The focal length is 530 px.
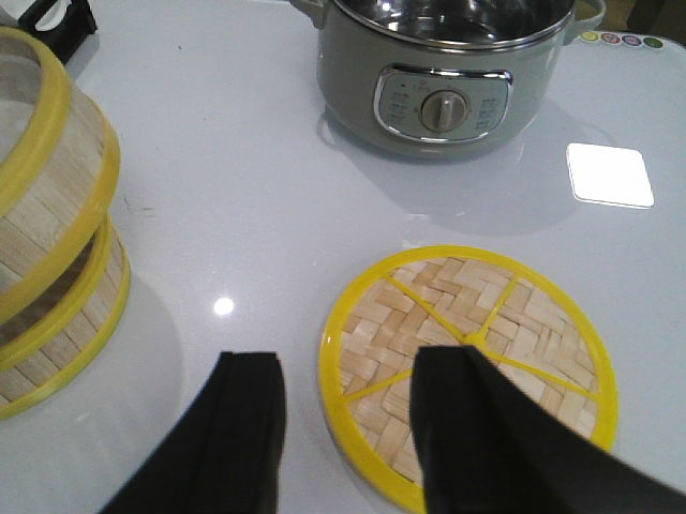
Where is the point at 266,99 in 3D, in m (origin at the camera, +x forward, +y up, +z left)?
(0.607, 0.167, 0.084)

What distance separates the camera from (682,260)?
48.9cm

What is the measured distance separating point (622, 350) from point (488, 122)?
0.225m

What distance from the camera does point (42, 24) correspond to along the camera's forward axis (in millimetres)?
589

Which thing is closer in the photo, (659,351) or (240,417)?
(240,417)

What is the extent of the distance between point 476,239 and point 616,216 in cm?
14.6

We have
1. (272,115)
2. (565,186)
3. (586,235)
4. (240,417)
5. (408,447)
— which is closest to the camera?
(240,417)

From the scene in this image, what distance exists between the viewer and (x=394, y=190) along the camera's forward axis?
529mm

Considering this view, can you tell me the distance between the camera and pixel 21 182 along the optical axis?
270mm

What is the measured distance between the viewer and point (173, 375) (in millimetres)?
401

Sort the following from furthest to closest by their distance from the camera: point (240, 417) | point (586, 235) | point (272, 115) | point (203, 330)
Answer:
1. point (272, 115)
2. point (586, 235)
3. point (203, 330)
4. point (240, 417)

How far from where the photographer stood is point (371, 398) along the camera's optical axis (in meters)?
0.370

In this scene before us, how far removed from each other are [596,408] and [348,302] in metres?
0.194

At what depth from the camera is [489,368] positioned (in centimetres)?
9.9

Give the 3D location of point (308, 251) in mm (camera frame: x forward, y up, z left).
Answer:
(478, -6, 29)

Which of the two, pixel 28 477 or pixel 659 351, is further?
pixel 659 351

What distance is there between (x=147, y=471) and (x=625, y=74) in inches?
29.32

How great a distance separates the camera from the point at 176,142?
556 mm

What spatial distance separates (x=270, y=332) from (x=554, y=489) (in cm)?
37.2

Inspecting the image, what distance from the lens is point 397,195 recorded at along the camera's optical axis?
525 mm

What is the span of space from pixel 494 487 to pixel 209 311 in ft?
1.255

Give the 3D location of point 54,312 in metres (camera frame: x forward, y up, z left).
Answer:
(0.353, -0.045, 0.189)

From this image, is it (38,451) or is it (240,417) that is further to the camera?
(38,451)
